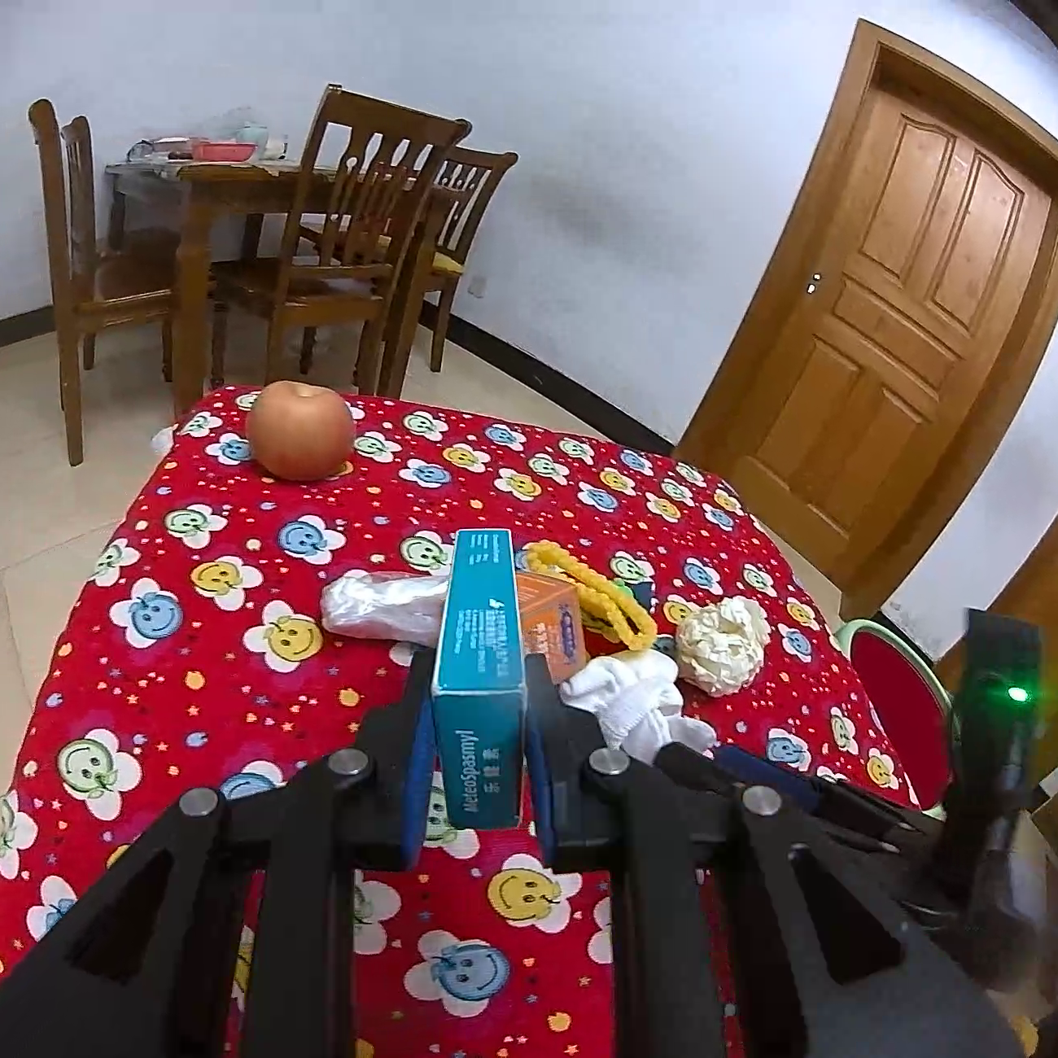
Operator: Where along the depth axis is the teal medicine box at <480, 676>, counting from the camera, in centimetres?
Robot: About 10 cm
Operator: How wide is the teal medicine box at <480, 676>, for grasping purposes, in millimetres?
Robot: About 18 mm
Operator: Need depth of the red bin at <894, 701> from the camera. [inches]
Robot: About 18 in
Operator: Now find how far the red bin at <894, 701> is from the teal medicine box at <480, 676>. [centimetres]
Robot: About 64 cm
